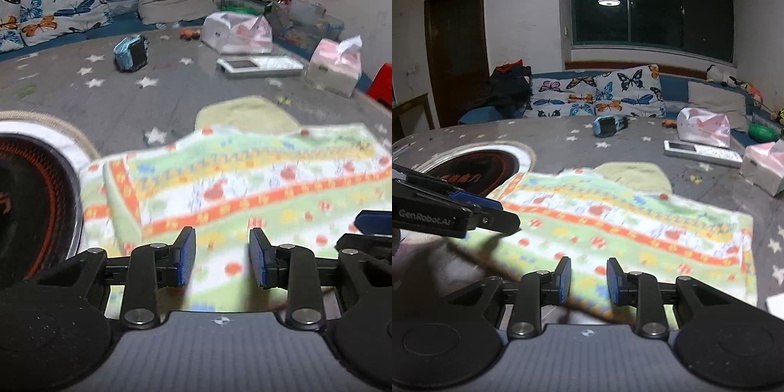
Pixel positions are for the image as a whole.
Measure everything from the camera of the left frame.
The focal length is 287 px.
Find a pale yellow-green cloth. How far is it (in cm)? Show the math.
Position in the image: (247, 117)
Edge pixels: (198, 112), (291, 115)
Span in pixels = sqrt((291 - 198)^2 + (115 - 112)^2) = 93 px
Physical span ≈ 10.4 cm
Depth = focal length * physical span / span in pixels = 287 * 10.4 / 93 = 32.1 cm
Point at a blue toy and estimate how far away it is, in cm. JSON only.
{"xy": [131, 53], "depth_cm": 36.3}
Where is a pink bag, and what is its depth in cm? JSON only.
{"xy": [237, 32], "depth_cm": 47.0}
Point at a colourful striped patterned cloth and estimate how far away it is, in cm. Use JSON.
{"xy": [252, 179], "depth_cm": 21.9}
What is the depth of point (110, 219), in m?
0.193
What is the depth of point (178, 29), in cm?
57.3
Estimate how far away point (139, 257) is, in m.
0.092
